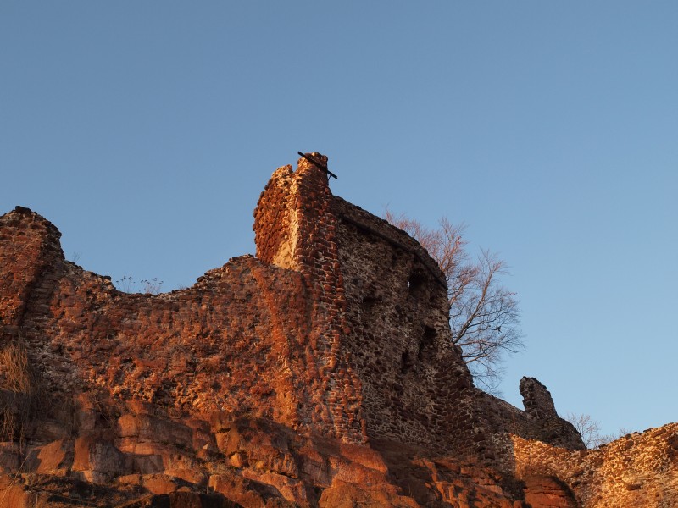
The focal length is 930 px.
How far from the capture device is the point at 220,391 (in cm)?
1472

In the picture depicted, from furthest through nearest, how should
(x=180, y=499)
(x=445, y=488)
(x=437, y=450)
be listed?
1. (x=437, y=450)
2. (x=445, y=488)
3. (x=180, y=499)

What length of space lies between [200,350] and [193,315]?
2.12ft

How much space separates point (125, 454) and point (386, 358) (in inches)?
274

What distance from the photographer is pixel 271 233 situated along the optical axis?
18.5 meters

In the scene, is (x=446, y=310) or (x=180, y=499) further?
(x=446, y=310)

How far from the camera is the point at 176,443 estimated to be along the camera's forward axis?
12.8 m

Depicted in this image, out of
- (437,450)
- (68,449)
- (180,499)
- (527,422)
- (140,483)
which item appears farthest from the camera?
(527,422)

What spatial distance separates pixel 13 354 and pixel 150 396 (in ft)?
6.92

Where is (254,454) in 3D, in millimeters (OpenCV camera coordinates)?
(-1170, 2781, 12930)

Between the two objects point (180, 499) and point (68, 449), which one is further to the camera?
point (68, 449)

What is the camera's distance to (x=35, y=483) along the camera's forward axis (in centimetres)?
803

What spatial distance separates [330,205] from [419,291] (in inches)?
121

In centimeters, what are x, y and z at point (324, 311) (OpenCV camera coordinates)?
(-26, 102, 1644)

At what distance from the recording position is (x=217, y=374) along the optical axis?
48.9 ft

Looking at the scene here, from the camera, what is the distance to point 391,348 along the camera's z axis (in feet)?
59.3

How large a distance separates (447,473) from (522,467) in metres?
3.05

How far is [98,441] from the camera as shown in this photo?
11.6 metres

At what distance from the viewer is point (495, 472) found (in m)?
16.4

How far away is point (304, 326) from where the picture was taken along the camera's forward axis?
16.0 meters

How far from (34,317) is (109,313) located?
3.74 ft

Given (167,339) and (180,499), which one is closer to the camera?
(180,499)

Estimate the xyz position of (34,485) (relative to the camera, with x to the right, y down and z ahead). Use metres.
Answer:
(-2.62, 1.99, 8.00)
